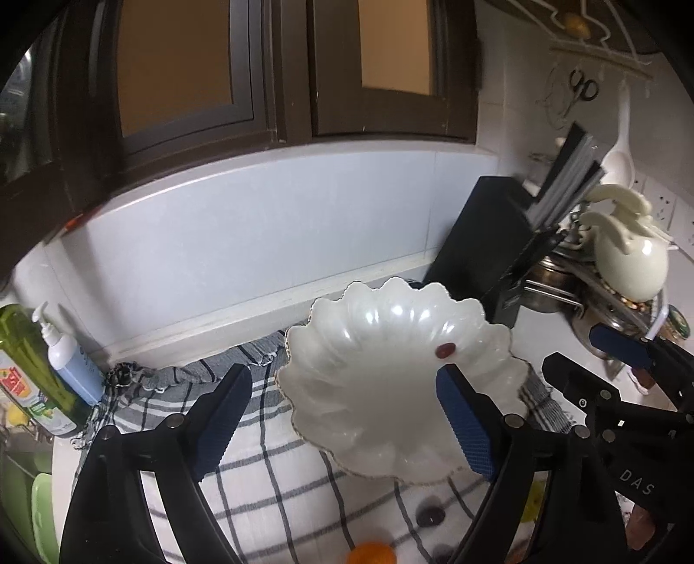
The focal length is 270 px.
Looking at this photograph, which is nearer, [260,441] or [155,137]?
[260,441]

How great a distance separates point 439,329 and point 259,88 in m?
0.468

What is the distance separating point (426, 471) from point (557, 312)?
16.97 inches

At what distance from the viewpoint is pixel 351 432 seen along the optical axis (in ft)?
0.866

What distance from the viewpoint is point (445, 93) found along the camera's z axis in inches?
14.46

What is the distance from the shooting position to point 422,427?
268 mm

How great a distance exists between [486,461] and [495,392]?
257 mm

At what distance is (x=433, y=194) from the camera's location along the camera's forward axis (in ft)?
1.325

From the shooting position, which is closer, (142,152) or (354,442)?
(354,442)

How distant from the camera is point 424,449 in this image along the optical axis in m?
0.241

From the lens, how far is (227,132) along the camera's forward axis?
0.338 metres

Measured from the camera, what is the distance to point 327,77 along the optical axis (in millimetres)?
285

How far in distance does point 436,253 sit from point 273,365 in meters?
0.350

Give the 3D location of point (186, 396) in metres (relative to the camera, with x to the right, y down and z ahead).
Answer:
(-0.218, 0.140, 0.303)

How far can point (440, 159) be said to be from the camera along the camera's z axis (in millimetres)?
369

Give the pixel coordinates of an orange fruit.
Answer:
(371, 555)

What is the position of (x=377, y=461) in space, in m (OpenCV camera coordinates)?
(0.032, 0.156, 0.214)
